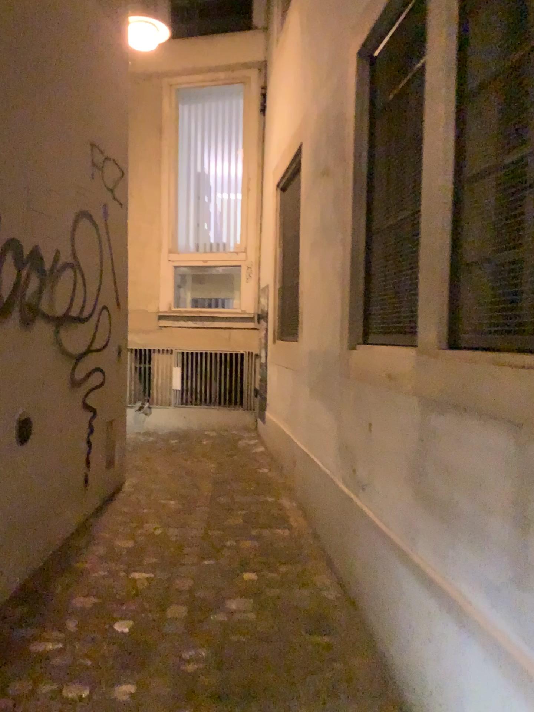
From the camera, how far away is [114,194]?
11.8 ft

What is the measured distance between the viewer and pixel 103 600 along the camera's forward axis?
7.91ft

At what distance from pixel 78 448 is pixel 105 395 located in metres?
0.52

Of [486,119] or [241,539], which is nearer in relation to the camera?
[486,119]

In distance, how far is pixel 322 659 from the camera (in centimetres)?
208

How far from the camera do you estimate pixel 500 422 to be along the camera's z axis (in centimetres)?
135

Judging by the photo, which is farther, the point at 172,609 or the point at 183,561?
the point at 183,561

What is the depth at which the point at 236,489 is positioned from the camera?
3.85 meters

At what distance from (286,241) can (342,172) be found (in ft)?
6.67

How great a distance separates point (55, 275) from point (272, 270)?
240cm

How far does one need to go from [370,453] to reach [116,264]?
2151 millimetres

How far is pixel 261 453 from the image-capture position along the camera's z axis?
15.5ft

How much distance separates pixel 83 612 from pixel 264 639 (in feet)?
2.38

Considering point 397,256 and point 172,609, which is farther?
point 172,609

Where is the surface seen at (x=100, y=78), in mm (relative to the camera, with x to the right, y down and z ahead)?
(-941, -1534, 3342)

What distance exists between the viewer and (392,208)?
2.30 m

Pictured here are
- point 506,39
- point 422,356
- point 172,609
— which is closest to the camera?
point 506,39

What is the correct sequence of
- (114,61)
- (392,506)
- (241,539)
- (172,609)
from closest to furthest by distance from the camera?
(392,506) → (172,609) → (241,539) → (114,61)

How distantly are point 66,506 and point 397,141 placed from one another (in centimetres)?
228

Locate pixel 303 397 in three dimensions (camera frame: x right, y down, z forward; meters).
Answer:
(0.23, 0.30, 3.59)

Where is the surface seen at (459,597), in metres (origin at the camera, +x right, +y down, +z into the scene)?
(0.49, 0.63, 1.50)

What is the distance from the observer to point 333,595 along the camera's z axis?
251 cm

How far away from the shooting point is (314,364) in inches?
130
